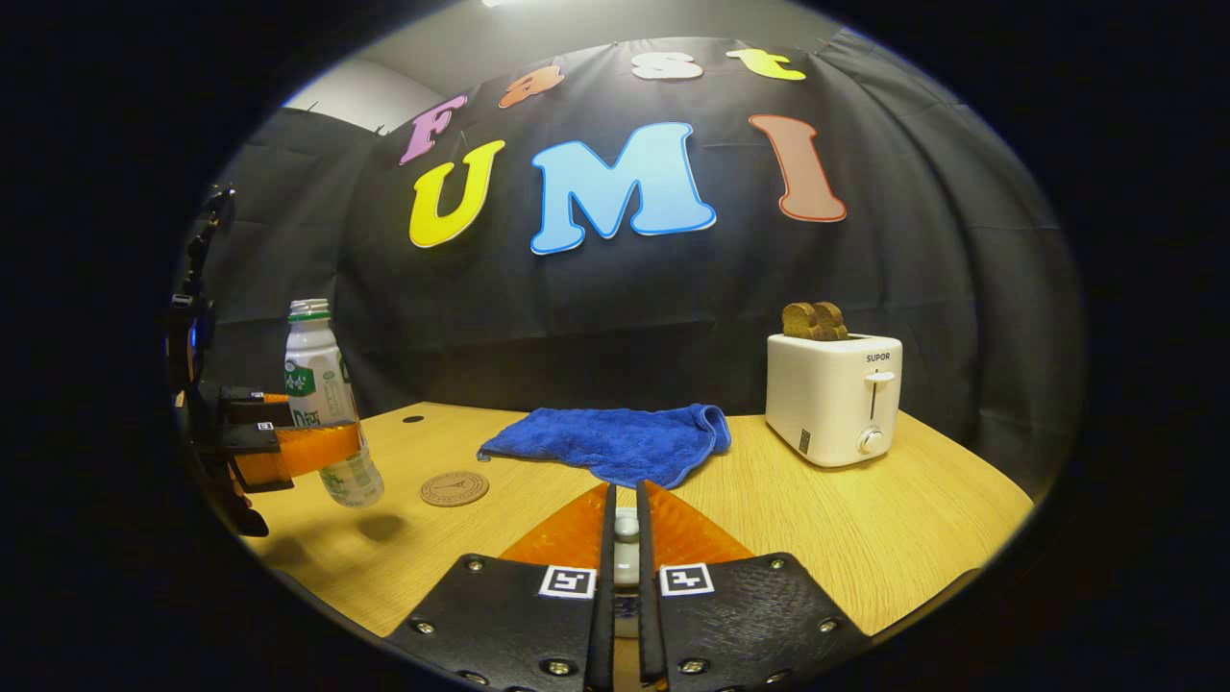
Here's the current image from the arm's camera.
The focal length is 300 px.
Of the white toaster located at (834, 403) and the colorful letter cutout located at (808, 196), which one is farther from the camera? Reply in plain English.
The colorful letter cutout is the more distant one.

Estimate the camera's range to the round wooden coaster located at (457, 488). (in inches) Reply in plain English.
I'd estimate 11.5 inches.

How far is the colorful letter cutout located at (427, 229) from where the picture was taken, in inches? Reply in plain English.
Maybe 23.1 inches.

